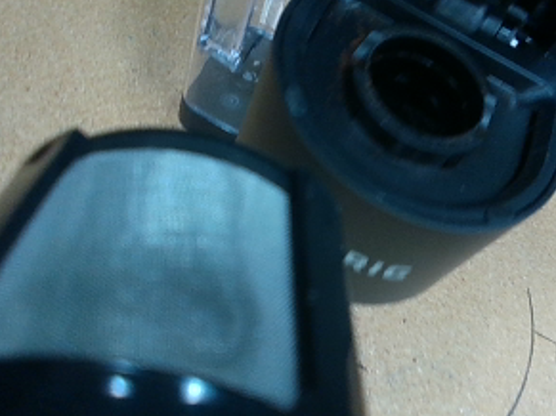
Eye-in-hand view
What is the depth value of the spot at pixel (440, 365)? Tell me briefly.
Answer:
Depth: 46.7 cm.
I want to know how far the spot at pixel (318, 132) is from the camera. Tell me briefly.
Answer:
I'd estimate 19.3 cm.
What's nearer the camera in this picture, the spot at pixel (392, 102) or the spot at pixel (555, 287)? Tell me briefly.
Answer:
That would be the spot at pixel (392, 102).
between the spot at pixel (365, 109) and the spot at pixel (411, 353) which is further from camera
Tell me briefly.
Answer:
The spot at pixel (411, 353) is farther.
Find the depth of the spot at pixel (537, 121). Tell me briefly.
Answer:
That's 23.3 cm.
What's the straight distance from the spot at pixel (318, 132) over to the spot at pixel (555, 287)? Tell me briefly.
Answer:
It's about 42.7 cm.
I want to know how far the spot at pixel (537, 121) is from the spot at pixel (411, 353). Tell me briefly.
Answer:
It's about 27.6 cm.
